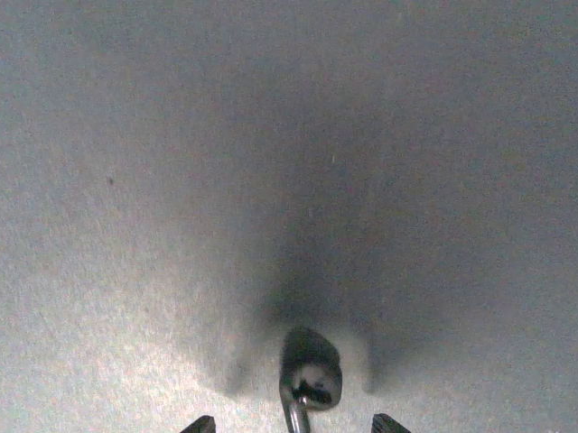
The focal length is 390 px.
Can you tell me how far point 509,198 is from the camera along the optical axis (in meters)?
0.114

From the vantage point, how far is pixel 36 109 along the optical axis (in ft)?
0.369

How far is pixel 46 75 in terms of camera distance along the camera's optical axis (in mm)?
111

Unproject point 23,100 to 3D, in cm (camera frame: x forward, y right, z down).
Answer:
(11.2, -7.8, -3.4)

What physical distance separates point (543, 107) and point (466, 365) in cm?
7.9

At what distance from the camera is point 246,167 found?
0.374 feet

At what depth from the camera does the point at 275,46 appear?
0.362 ft

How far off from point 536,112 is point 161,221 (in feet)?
0.370

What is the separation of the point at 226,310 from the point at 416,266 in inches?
2.31

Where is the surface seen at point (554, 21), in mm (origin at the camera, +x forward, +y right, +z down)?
(109, 74, -55)

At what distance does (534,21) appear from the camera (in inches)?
4.30

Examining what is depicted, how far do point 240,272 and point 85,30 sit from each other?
3.27 inches

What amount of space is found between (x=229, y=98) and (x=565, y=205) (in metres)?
0.102

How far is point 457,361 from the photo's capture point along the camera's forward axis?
12.0cm

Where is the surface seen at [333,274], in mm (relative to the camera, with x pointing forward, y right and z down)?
(117, 13, 17)

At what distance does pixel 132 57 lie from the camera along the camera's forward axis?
4.36 inches

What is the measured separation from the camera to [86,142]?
0.113 meters

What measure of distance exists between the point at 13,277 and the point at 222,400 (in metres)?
0.075
